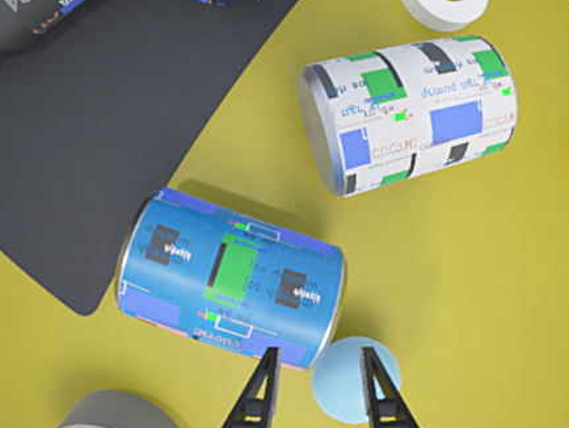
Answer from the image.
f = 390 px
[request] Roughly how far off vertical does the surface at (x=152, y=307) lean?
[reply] 62 degrees
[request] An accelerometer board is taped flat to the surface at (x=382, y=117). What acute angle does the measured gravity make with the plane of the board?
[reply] 85 degrees
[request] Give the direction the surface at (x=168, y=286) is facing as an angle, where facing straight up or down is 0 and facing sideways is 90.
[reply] 4 degrees
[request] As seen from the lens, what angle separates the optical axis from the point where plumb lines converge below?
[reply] 6 degrees
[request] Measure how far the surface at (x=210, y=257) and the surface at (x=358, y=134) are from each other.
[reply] 8.8cm
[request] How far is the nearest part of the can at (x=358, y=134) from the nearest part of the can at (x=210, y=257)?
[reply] 2.6cm
